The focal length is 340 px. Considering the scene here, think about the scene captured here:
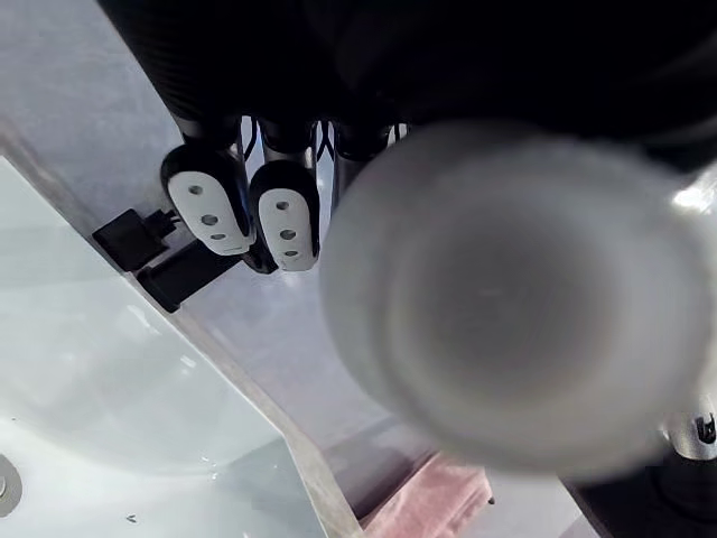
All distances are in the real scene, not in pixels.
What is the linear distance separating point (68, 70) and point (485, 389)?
16.48 inches

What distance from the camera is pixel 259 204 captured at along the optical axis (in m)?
0.090

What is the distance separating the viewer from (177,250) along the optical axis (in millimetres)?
321

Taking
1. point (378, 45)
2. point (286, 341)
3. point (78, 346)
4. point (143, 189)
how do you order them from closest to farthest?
point (378, 45)
point (78, 346)
point (143, 189)
point (286, 341)

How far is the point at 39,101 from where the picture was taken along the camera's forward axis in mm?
288

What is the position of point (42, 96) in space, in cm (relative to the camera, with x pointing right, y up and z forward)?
(-28.3, 15.9, 28.8)

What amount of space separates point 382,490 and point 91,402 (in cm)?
53.4

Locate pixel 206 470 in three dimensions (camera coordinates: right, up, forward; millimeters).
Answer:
(-156, -182, 327)

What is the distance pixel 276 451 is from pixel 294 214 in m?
0.362

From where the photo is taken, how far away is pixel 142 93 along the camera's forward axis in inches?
12.68

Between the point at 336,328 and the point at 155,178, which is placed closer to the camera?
the point at 336,328

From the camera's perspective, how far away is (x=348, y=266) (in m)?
0.070

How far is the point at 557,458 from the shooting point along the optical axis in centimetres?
6.0

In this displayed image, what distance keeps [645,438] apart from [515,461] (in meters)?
0.022

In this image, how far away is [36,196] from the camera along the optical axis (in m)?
0.236

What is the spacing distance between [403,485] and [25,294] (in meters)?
0.651

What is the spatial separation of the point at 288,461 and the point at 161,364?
0.602 feet

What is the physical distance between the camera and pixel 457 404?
0.064 m

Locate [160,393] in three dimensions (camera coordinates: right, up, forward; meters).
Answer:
(-0.180, -0.098, 0.295)

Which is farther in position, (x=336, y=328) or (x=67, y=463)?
(x=67, y=463)

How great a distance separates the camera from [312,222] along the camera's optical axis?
99 millimetres

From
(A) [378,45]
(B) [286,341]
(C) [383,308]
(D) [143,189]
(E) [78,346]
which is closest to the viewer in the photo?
(A) [378,45]
